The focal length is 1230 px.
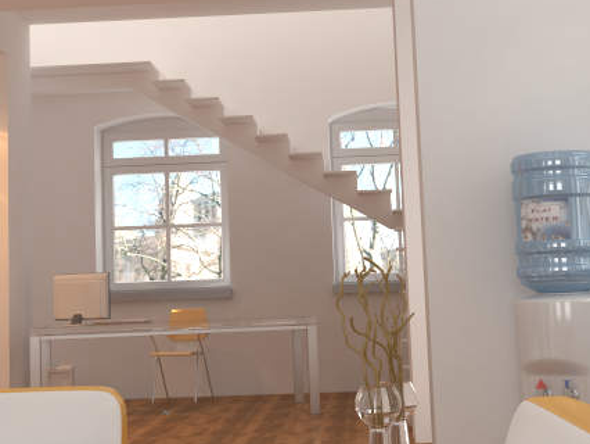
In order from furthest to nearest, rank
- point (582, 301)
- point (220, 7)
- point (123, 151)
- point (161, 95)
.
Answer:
point (123, 151) > point (161, 95) > point (220, 7) > point (582, 301)

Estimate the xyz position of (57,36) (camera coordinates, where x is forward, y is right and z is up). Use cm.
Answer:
(1207, -235, 183)

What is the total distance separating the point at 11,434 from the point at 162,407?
21.8ft

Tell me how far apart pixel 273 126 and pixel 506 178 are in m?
6.66

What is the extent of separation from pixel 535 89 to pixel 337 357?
21.9 feet

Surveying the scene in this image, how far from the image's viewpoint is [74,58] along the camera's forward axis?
39.5 ft

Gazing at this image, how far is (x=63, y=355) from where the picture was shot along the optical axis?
11.9m

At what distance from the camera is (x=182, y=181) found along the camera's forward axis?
46.1ft

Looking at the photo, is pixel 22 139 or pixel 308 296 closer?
pixel 22 139

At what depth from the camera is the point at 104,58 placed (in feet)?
39.5

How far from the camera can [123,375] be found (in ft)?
38.9

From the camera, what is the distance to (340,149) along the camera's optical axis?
12.2m

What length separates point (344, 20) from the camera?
39.1 feet

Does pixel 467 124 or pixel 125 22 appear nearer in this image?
pixel 467 124

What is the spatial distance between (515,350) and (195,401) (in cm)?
597

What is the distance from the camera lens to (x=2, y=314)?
32.9 ft

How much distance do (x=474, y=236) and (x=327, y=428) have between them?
3.71 metres

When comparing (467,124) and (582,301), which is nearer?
(582,301)

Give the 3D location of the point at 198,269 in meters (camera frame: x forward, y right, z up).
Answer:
(13.99, -1.09, -0.53)

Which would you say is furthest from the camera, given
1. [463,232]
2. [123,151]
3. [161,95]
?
[123,151]

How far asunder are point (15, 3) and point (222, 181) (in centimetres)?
420

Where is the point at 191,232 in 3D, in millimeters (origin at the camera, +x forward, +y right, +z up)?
(14013, -1172, -112)

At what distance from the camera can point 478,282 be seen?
5.37 m
